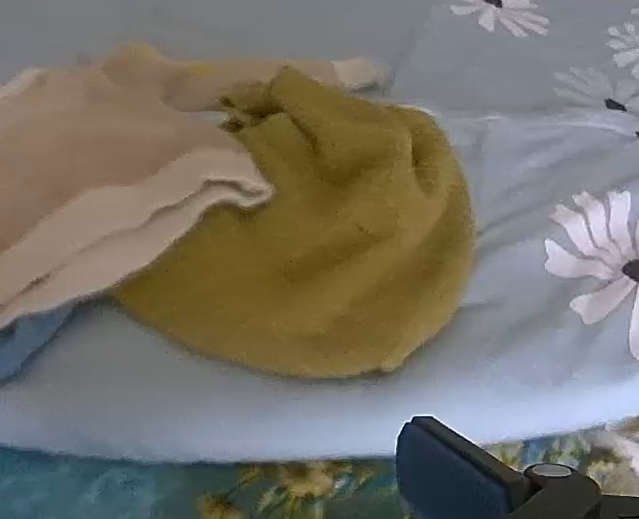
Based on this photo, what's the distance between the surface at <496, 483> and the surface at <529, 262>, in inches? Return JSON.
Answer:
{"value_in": 22.0}
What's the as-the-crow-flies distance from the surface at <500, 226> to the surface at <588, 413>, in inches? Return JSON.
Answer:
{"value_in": 7.9}
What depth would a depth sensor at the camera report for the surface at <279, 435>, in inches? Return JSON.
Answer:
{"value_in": 19.9}
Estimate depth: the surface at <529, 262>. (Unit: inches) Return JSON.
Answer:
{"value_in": 24.9}
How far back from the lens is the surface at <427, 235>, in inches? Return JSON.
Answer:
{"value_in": 23.4}
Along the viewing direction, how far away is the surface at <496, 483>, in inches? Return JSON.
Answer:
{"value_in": 3.9}
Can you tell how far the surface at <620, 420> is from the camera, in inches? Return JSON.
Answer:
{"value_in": 22.4}
